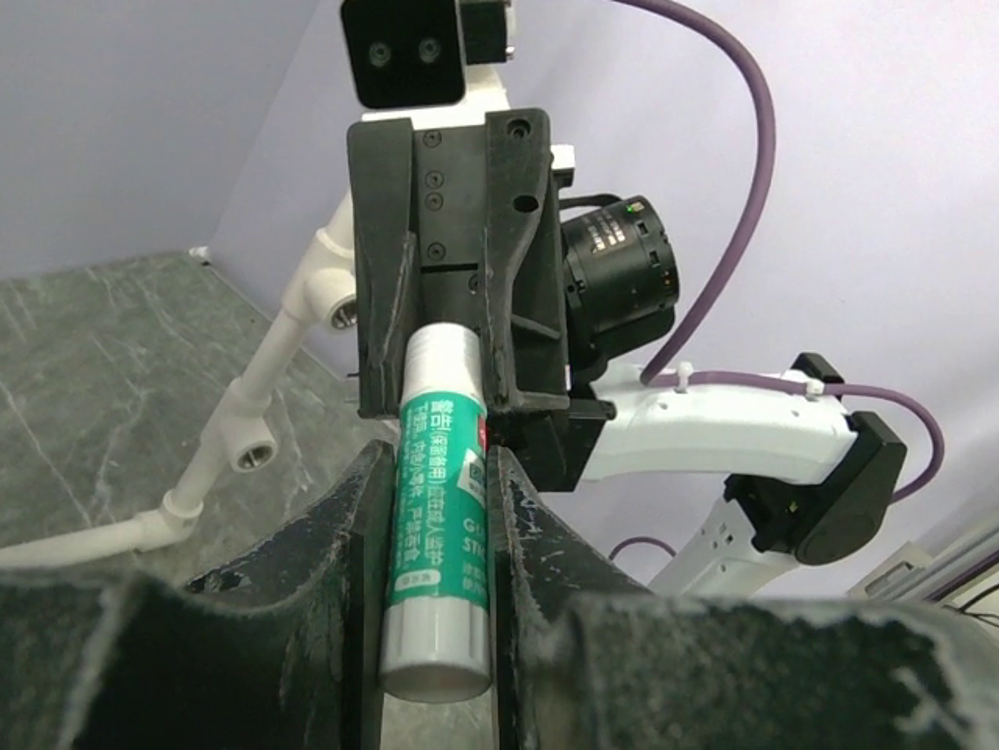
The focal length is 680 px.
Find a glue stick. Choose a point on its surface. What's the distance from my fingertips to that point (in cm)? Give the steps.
Where the fingertips would meet: pixel (446, 458), depth ≈ 14.9 cm
Glue stick: pixel (433, 503), depth ≈ 10.6 cm
Ahead = object depth - fingertip depth = 10.6 - 14.9 = -4.3 cm
Right of the fingertips ≈ 0.0 cm
Down from the fingertips ≈ 0.2 cm
Total distance = sqrt(ahead^2 + right^2 + down^2) = sqrt((-4.3)^2 + 0.0^2 + 0.2^2) = 4.3 cm
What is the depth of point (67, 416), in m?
0.641
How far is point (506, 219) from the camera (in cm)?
20.2
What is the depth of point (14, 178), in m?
0.656
